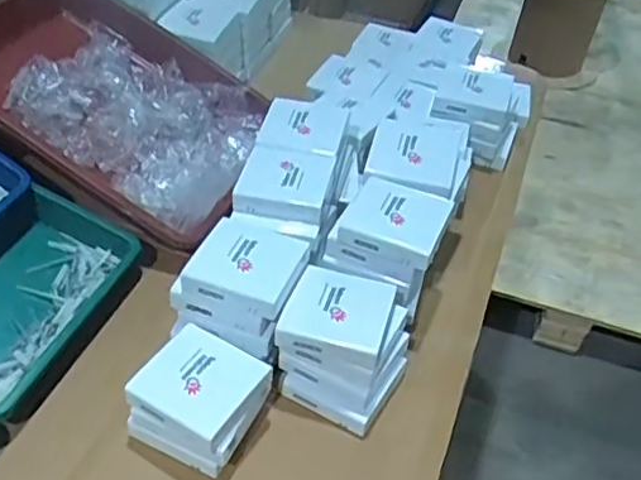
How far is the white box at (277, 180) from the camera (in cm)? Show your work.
Edge pixels: (238, 177), (332, 192)
Actual size ≈ 9.2 cm
Size in the image = √((332 − 238)² + (192 − 177)²) = 95 px
Focal length ≈ 710 px
Depth = focal length × actual size ÷ size in the image = 710 × 9.2 ÷ 95 = 68.8 cm
